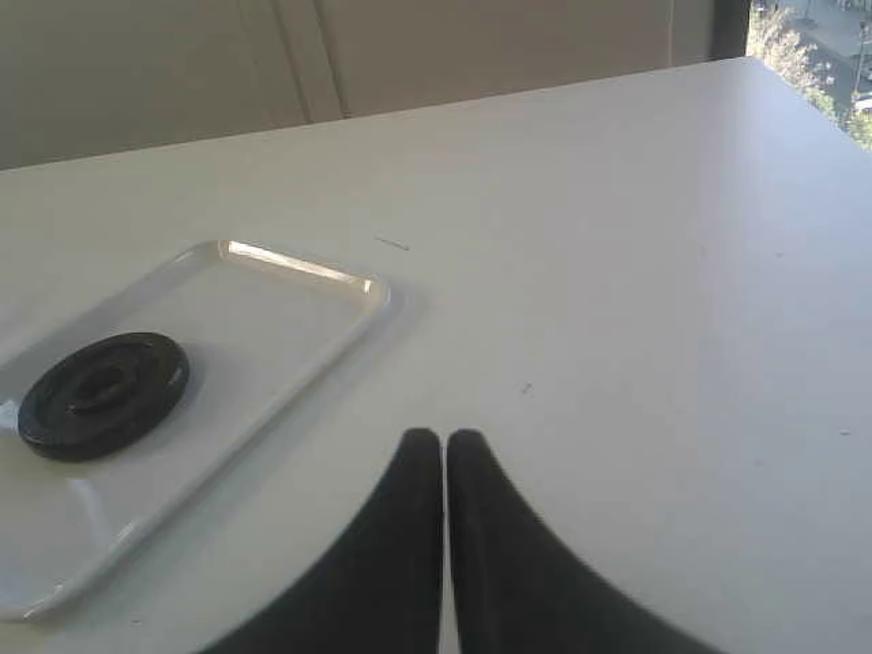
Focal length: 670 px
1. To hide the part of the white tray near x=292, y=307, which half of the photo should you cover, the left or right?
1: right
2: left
2
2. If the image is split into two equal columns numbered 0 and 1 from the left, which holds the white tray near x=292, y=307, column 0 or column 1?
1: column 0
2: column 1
1
